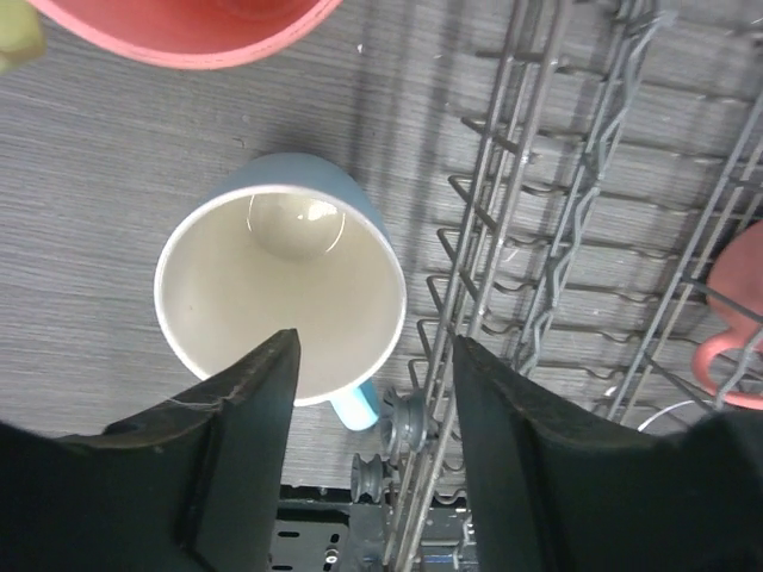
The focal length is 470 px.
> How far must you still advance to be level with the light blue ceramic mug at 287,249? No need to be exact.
9cm
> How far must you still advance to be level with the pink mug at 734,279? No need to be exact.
9cm
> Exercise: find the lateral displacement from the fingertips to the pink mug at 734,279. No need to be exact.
20cm to the right
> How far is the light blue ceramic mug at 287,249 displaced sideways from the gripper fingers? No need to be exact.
5cm to the left
